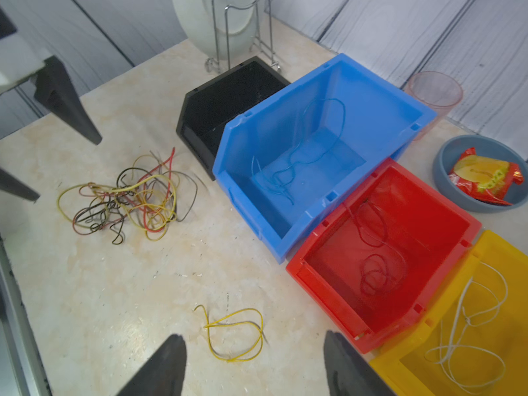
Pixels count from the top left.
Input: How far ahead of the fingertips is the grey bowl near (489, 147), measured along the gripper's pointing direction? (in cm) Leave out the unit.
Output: 27
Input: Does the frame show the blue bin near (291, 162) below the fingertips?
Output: no
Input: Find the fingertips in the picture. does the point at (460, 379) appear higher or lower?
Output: lower
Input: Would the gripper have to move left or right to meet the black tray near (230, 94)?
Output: left
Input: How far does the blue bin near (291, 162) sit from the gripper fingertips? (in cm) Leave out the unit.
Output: 31
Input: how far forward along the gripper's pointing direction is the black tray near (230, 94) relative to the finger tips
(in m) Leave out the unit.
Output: 0.36
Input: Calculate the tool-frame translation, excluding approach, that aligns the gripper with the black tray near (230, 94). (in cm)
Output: 5 left; 8 up
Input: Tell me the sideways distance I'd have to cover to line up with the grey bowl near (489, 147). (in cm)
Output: 34 right
